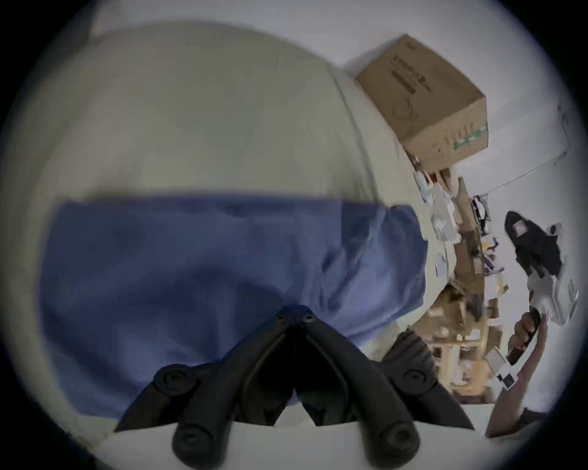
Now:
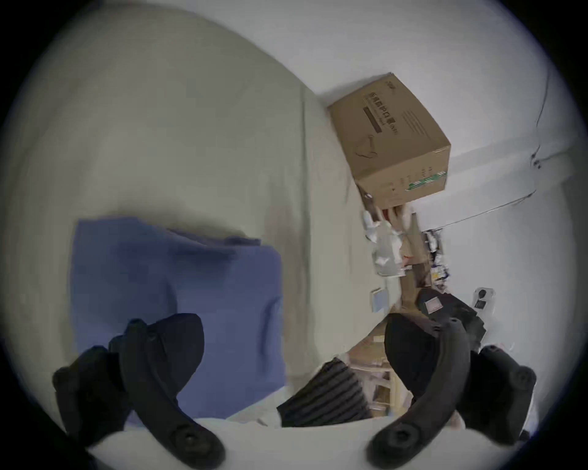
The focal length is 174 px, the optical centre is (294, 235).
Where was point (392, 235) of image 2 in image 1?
[445, 198]
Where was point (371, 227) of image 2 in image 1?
[425, 190]
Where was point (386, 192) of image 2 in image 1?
[432, 154]
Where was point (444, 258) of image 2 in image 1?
[492, 226]
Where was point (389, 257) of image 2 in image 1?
[446, 220]
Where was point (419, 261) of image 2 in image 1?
[470, 228]
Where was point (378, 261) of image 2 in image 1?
[436, 224]
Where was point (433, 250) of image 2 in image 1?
[481, 217]
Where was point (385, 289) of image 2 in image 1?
[445, 254]
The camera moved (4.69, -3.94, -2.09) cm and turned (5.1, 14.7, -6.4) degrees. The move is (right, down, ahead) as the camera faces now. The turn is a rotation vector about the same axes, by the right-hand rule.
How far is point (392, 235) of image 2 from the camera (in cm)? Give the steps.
Same point in image 1: (445, 198)
Lens distortion: too large to triangulate
Estimated depth ≈ 79.4 cm
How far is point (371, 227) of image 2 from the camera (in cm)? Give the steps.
Same point in image 1: (425, 190)
Lens distortion: too large to triangulate
Estimated depth ≈ 66.3 cm
